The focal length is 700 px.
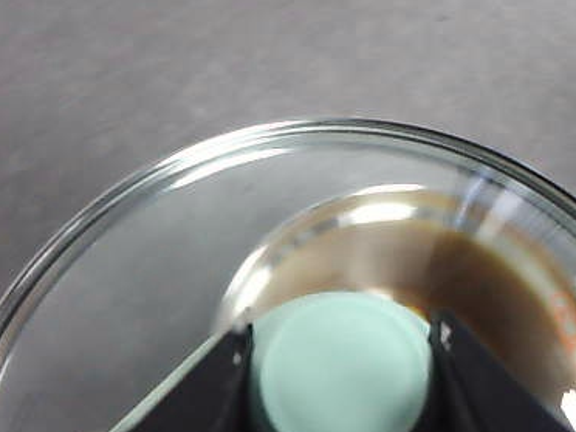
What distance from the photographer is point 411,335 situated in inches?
4.26

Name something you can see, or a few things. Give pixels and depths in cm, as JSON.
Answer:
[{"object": "green knob", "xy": [344, 381], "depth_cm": 10.4}]

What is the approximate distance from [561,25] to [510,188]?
1.498ft

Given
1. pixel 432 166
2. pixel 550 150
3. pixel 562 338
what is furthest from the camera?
pixel 550 150

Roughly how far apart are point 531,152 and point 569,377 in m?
0.376

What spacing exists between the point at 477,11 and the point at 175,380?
20.85 inches

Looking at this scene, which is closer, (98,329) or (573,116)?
(98,329)

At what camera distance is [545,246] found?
16.1cm

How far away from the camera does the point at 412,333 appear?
0.356 ft

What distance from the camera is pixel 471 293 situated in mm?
164

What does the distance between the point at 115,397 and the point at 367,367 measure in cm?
7.1

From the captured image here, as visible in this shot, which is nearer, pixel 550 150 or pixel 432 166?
pixel 432 166

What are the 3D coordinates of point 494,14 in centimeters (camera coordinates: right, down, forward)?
(17.3, -16.9, 56.9)

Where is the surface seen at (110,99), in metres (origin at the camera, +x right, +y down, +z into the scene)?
(-0.128, -0.085, 0.519)

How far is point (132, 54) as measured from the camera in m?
0.542

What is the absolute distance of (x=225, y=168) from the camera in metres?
0.173

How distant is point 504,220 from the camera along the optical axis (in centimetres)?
16.6

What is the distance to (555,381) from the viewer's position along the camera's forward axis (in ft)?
0.496
